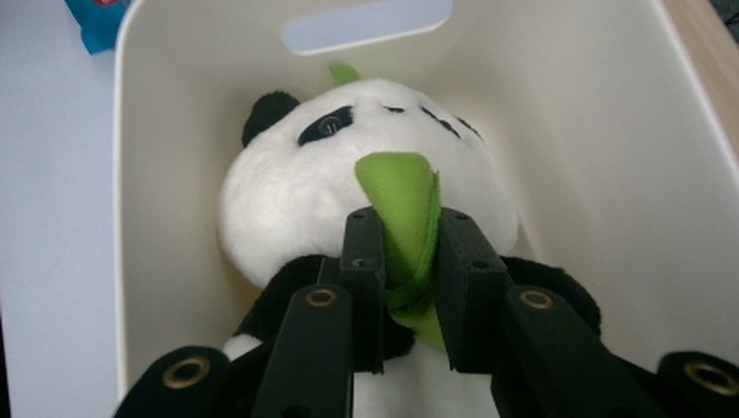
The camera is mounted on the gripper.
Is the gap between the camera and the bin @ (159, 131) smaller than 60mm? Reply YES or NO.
NO
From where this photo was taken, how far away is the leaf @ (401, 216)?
about 99mm
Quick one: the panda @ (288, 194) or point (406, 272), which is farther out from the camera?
the panda @ (288, 194)
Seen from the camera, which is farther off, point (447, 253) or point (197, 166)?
point (197, 166)
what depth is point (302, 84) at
about 207mm
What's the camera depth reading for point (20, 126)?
about 292mm
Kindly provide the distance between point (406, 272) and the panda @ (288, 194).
about 57mm
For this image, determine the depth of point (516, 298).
about 68mm
